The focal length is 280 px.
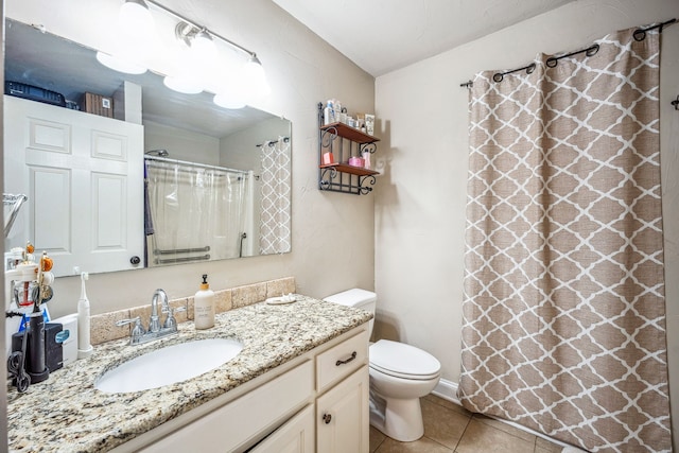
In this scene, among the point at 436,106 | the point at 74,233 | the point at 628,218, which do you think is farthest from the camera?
the point at 436,106

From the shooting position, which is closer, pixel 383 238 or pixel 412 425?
pixel 412 425

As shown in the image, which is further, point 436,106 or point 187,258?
point 436,106

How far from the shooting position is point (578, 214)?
145 cm

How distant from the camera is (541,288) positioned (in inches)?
60.1

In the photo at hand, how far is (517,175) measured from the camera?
5.26 feet

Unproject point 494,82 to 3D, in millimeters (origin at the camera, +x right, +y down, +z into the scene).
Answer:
(944, -877, 1688)

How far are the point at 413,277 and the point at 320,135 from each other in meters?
1.21

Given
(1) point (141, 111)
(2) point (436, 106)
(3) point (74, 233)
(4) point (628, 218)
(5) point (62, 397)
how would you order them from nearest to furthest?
(5) point (62, 397) < (3) point (74, 233) < (1) point (141, 111) < (4) point (628, 218) < (2) point (436, 106)

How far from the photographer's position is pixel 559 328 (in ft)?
4.91

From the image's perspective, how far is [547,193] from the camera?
60.5 inches

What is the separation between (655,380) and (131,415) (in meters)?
2.04

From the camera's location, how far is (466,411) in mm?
1787

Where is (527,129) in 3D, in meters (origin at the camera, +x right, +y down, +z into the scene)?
(1.06, -0.54, 1.57)

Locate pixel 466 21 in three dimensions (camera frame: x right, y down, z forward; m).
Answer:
(0.75, -1.21, 1.64)

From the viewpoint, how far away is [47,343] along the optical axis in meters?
0.73

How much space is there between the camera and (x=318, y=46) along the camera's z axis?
1.77 meters

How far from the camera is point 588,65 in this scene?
4.66 feet

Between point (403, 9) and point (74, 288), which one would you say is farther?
point (403, 9)

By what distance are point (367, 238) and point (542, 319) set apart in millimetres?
1203

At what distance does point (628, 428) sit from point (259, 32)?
105 inches

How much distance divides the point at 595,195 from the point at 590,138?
0.29 metres

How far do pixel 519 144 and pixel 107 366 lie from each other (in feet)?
6.79
